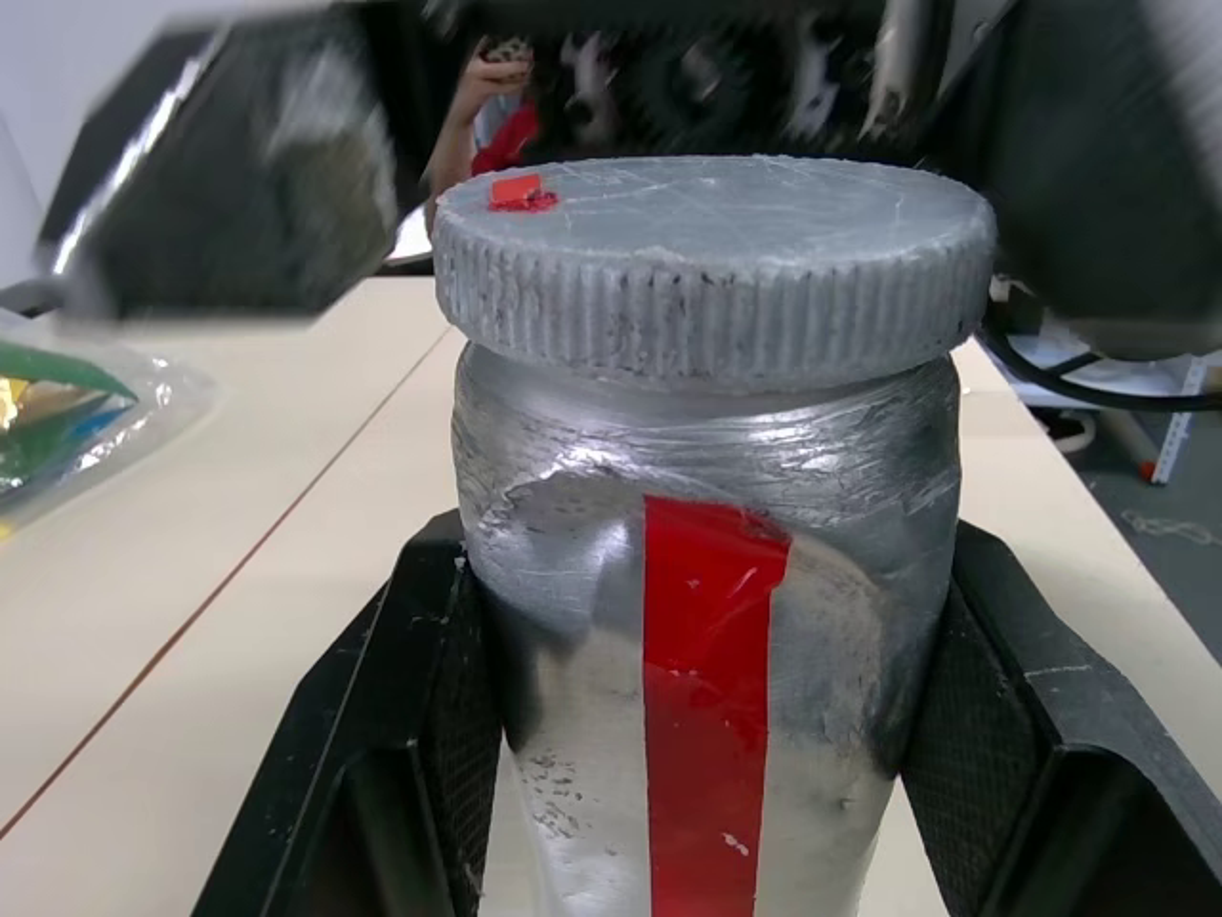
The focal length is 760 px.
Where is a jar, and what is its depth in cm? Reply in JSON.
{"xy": [707, 396], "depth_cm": 5.5}
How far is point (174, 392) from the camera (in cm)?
40.8
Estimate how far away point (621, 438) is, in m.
0.06
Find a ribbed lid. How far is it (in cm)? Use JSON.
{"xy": [680, 272], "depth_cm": 5.1}
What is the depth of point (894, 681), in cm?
6.8
